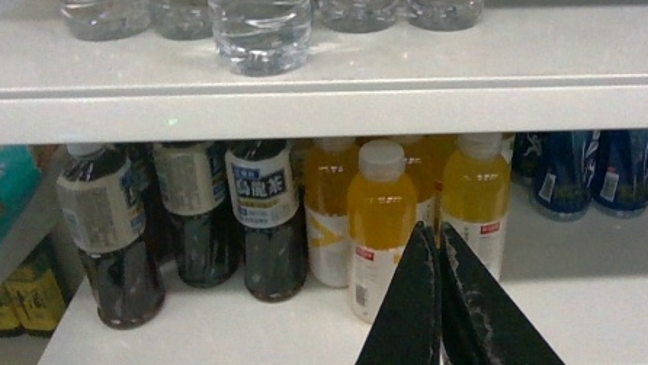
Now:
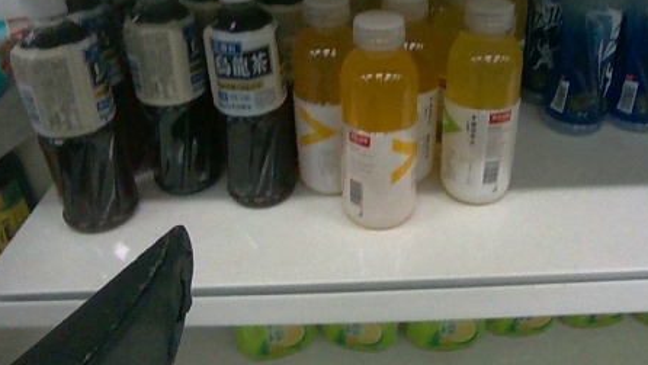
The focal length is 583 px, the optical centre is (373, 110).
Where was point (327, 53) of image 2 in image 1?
[335, 169]
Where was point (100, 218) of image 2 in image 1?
[132, 316]
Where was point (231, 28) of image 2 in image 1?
[251, 156]
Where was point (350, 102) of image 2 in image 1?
[356, 220]
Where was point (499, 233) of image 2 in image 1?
hidden
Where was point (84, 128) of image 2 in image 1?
[120, 244]
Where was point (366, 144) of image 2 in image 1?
[370, 258]
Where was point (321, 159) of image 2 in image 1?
[330, 259]
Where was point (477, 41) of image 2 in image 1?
[469, 162]
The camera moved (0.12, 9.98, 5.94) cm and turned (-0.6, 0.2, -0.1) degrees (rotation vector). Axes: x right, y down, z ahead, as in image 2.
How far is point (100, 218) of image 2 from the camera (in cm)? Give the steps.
In image 1: (132, 316)
Lens distortion: small
Corrected for the turn = (132, 316) rotated by (0.6, -0.2, 0.1) degrees = (130, 309)
Shift in y = 309 - 218 = 91 px
Pixels from centre = 309 - 110 = 199 px
Depth = (focal length * move down - pixels from centre * move ahead) / shift = (583 * 9.98 - 199 * 5.94) / 91 = (5818.34 - 1182.06) / 91 = 4636.28 / 91 = 50.9 cm
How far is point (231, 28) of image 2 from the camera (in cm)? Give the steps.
In image 1: (251, 156)
Lens distortion: small
Corrected for the turn = (251, 156) rotated by (0.6, -0.2, 0.1) degrees = (249, 150)
Shift in y = 150 - 28 = 122 px
Pixels from centre = 150 - 110 = 40 px
Depth = (focal length * move down - pixels from centre * move ahead) / shift = (583 * 9.98 - 40 * 5.94) / 122 = (5818.34 - 237.6) / 122 = 5580.74 / 122 = 45.7 cm
